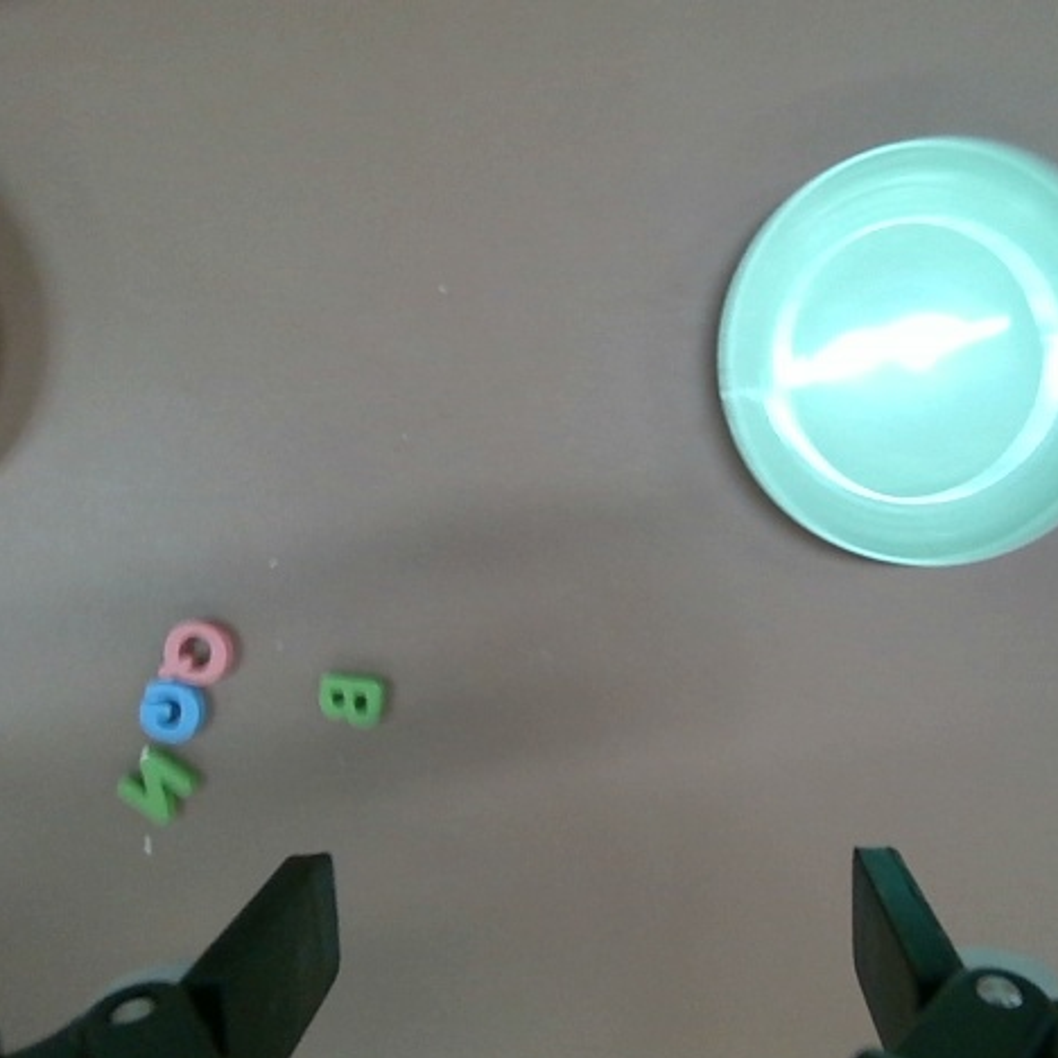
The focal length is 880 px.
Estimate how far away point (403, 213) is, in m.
0.432
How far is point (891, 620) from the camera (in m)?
0.452
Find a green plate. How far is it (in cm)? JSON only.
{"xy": [934, 344], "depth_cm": 43.1}
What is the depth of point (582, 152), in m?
0.428
